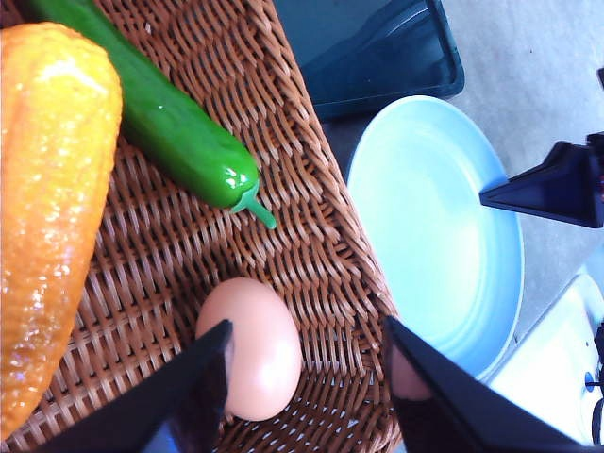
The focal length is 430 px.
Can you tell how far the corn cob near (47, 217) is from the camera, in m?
About 0.137 m from the camera.
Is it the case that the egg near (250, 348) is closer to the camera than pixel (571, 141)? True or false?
True
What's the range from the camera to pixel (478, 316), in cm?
I'd say 35.2 cm.
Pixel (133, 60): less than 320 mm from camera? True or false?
True
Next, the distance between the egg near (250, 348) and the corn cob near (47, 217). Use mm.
They're about 87 mm apart.
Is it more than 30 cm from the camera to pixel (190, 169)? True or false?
False
